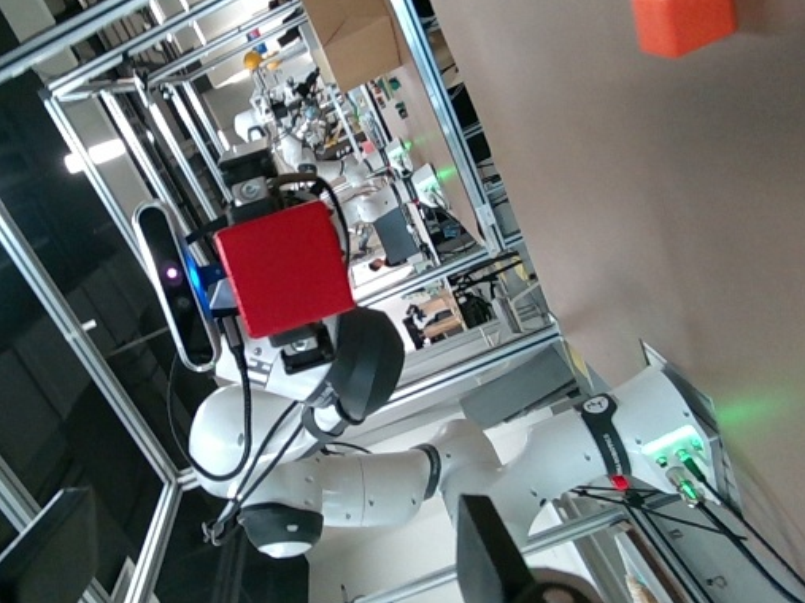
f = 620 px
Determine whether the red block at pixel (278, 268) is within 0.073 m of the end-effector fingertips.
A: Yes
B: No
=> B
